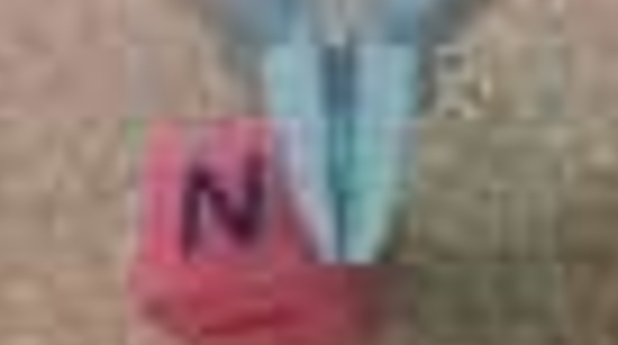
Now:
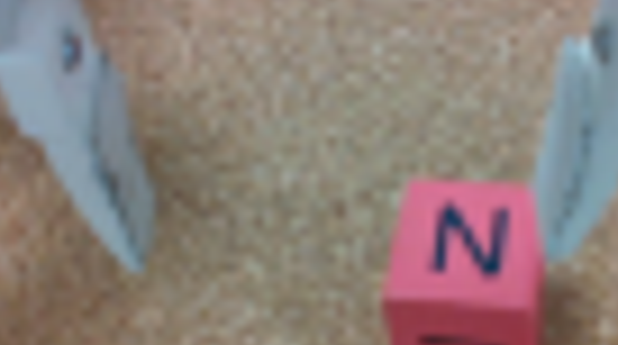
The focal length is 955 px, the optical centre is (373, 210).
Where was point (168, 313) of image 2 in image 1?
out of view
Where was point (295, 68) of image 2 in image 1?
[43, 48]
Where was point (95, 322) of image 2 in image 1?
out of view
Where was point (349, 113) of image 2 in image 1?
[107, 83]
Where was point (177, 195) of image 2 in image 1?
out of view
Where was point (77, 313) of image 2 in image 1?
out of view
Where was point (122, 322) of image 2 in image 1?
out of view
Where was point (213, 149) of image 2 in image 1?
out of view
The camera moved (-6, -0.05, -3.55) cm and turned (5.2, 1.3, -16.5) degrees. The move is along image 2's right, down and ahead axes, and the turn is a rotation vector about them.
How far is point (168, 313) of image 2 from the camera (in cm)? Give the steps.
In image 1: out of view, so can't triangulate
Depth: about 25.2 cm
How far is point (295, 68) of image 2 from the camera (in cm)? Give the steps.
In image 1: (43, 48)
Lens distortion: small
With the camera's turn undone = (43, 48) rotated by (-5.2, -1.3, 16.5) degrees = (71, 45)
Disparity in x = 71 - 295 = -224 px
Pixels from centre = 71 - 373 = -302 px
Depth = (focal length * move right - pixels from centre * move ahead) / disparity = (955 * (-6) - (-302) * (-3.55)) / (-224) = (-5730 - 1072.1) / (-224) = -6802.1 / (-224) = 30.4 cm
